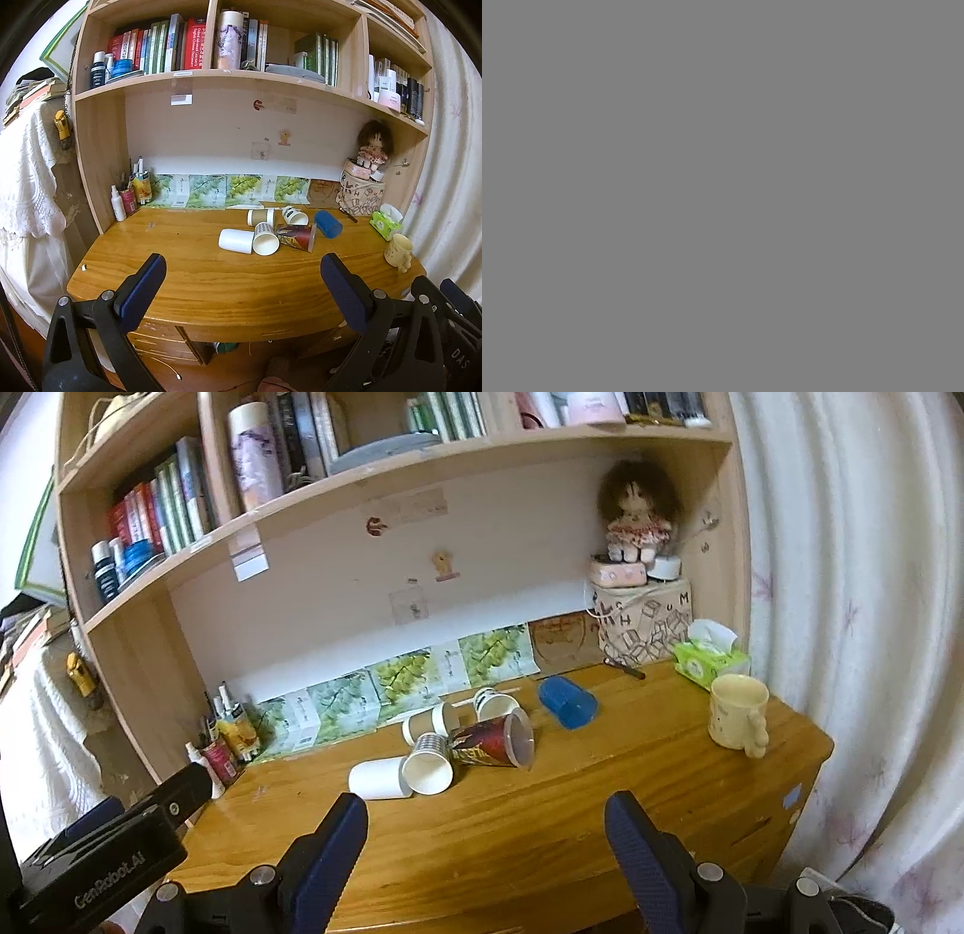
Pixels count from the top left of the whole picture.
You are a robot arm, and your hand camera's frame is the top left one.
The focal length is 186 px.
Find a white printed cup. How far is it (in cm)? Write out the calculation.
Pixel: (295, 215)
Endpoints: (281, 215), (307, 215)
Size in pixels = 307 - 281 = 26 px
True size ≈ 8.8 cm
Distance = focal length × true size / size in pixels = 186 × 8.8 / 26 = 63.0 cm
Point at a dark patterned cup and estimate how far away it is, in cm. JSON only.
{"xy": [297, 237], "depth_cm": 48.7}
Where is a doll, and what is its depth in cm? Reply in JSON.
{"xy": [374, 148], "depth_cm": 61.2}
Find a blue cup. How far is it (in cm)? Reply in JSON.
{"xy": [328, 225], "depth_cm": 55.4}
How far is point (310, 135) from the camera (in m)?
0.67
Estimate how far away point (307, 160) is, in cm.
72.4
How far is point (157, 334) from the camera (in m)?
0.37
